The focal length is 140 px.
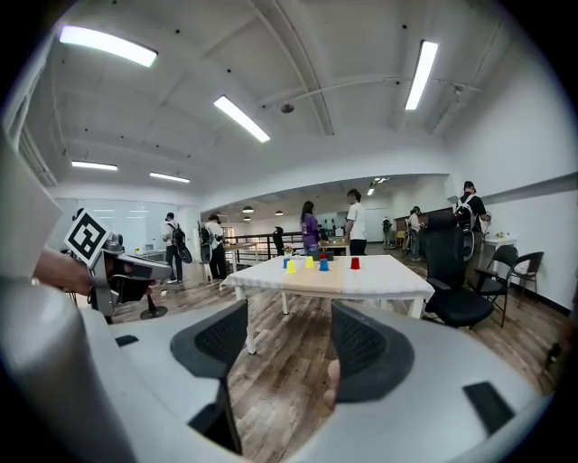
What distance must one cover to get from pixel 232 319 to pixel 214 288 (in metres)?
2.792

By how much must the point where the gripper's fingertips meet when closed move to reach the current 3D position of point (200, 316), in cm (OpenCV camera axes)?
(-3.9, -1.1, -4.9)

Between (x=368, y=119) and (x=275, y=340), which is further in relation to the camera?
(x=368, y=119)

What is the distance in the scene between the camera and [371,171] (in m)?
2.416

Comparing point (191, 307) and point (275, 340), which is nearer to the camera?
point (275, 340)

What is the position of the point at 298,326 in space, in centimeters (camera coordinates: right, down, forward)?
(9.5, 95.8, 128.2)

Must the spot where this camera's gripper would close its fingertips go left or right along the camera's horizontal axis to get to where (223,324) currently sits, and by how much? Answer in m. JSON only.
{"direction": "left", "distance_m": 0.029}

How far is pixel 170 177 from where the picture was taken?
274.2 cm

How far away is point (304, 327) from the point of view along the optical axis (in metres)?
1.256

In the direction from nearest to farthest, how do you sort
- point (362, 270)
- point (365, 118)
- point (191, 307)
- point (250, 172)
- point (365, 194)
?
1. point (362, 270)
2. point (191, 307)
3. point (365, 118)
4. point (250, 172)
5. point (365, 194)

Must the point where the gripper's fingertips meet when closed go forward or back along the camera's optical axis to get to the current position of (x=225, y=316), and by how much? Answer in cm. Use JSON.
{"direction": "back", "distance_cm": 4.1}

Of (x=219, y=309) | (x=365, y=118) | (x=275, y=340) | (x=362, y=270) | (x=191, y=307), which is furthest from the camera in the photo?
(x=365, y=118)

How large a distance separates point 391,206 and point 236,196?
5766mm

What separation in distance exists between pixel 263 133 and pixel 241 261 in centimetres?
346.2

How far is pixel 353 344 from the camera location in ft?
0.196

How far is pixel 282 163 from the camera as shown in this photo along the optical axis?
127.07 inches

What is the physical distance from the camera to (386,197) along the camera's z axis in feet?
15.452

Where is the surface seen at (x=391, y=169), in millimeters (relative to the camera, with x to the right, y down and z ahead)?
(2082, -1357, 2238)

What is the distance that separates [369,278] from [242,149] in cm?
416.1

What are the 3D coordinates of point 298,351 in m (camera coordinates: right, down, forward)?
(0.075, 0.961, 0.937)

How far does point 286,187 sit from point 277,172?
51.2 centimetres

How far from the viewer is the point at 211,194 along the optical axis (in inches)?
173.46

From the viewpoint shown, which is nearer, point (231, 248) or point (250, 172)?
point (231, 248)

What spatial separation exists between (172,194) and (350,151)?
5.289 m

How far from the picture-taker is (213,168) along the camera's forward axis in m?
4.071

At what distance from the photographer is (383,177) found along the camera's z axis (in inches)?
95.71

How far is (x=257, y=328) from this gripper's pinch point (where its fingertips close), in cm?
151.6
